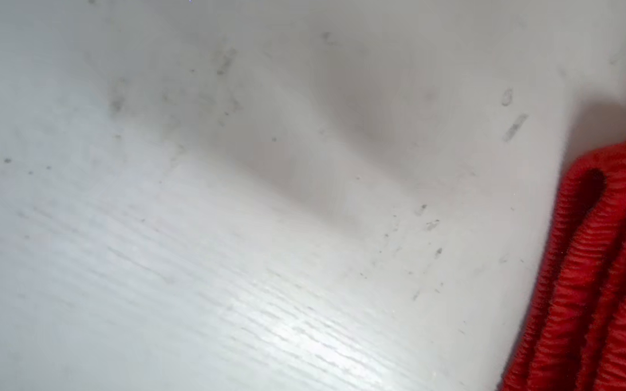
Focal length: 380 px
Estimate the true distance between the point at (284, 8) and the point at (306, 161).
Just about 1.6 inches.

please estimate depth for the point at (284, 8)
That's 4.7 inches.

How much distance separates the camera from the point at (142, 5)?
The point at (142, 5) sits about 4.6 inches away.

